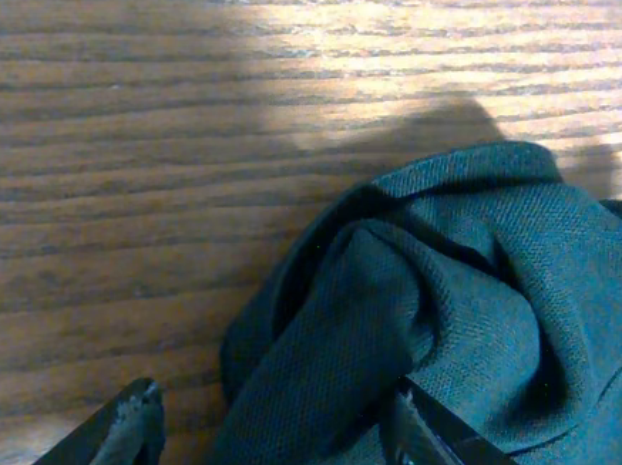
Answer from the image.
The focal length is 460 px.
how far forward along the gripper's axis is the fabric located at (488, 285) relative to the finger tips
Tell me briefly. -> Roughly 1.6 cm.
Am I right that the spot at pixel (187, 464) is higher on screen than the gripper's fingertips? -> No.
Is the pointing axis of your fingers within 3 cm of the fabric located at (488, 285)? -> no
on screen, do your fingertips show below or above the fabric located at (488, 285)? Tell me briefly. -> The fingertips appear below the fabric located at (488, 285) in the image.
